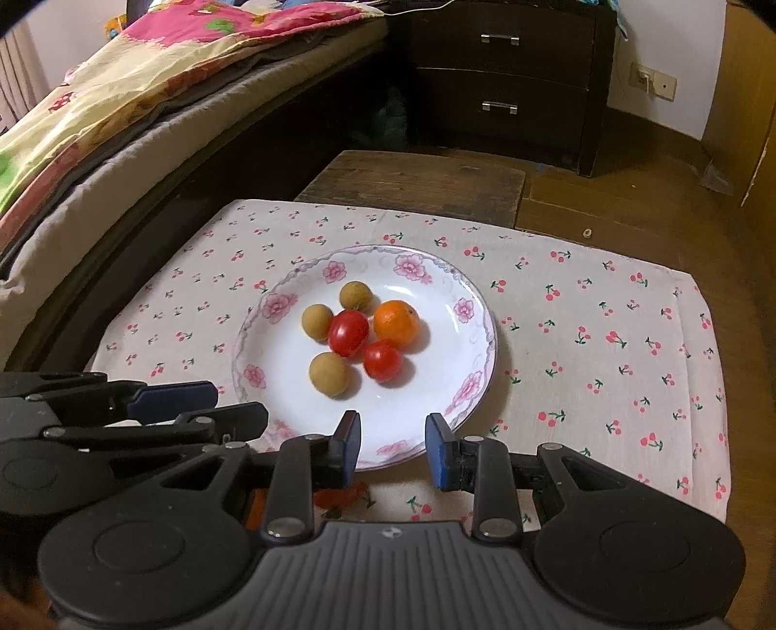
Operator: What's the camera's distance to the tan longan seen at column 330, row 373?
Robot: It's roughly 0.242 meters from the lens.
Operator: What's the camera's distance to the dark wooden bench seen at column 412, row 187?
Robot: It's roughly 0.430 meters from the lens.
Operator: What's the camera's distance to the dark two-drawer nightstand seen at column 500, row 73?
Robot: It's roughly 0.714 meters from the lens.
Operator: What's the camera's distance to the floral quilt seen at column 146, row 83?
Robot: It's roughly 0.318 meters from the lens.
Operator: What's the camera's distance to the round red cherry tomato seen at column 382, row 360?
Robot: It's roughly 0.243 meters from the lens.
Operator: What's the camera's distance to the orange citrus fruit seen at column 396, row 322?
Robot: It's roughly 0.254 meters from the lens.
